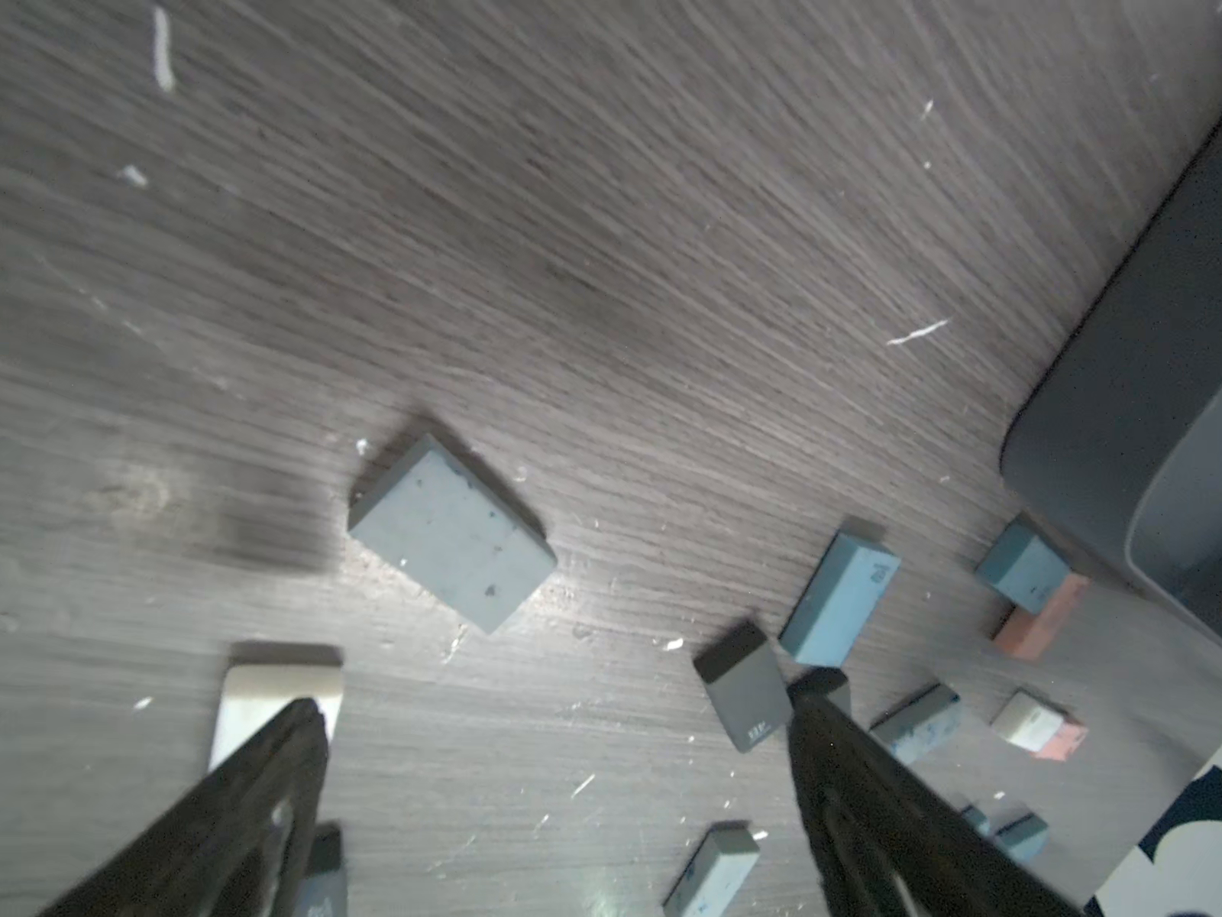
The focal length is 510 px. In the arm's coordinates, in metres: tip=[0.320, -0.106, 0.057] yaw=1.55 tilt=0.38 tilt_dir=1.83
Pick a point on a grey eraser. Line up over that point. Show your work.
Grey eraser: at (452, 533)
Spot straight below the gripper: (498, 615)
Error right in the picture ≈ -0.009 m
Error up in the picture ≈ 0.024 m
Picture right, in the arm's axes = (cos(yaw), sin(yaw)) = (cos(1.55), sin(1.55)) = (0.021, 1.000)
Picture up, in the arm's axes = (-sin(yaw), cos(yaw)) = (-1.000, 0.021)
Move = error right × picture right + error up × picture up = -0.009 × (0.021, 1.000) + 0.024 × (-1.000, 0.021) = (-0.024, -0.008) m
Goal = tip + move = (0.320, -0.106) + (-0.024, -0.008) = (0.296, -0.114) m
Length of the move = √((-0.024)² + (-0.008)²) = 0.025 m
Lined up to begin with (within 0.02 m)? 0.025 ≥ 0.02, so no
